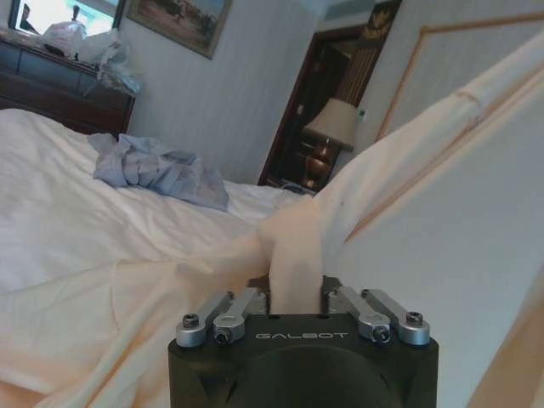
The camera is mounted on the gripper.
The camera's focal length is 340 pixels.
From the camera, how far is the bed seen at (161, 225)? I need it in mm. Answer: 698
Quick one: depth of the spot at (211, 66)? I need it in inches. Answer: 127.2
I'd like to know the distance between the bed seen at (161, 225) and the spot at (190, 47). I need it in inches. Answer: 113.8
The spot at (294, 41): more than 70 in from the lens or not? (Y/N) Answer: Y
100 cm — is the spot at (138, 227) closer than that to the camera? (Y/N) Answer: Y
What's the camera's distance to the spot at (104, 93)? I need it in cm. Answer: 251.6
